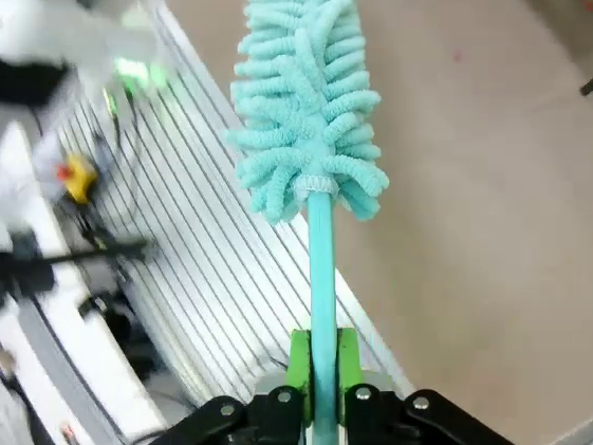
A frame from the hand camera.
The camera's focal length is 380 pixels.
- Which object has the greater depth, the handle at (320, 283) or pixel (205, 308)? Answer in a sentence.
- It's pixel (205, 308).
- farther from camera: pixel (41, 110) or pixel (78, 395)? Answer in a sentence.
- It would be pixel (41, 110).
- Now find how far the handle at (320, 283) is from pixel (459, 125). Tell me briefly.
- Estimated: 36.6 centimetres.
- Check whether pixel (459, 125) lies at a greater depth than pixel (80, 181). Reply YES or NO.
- NO
